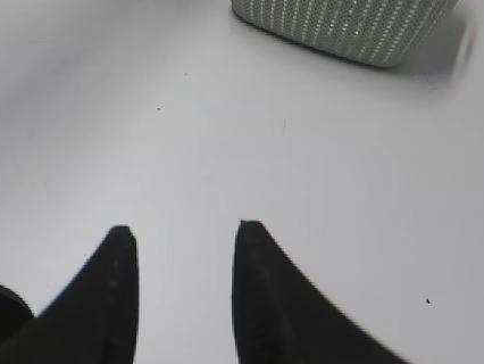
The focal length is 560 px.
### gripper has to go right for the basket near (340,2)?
yes

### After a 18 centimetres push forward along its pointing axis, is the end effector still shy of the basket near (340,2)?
yes

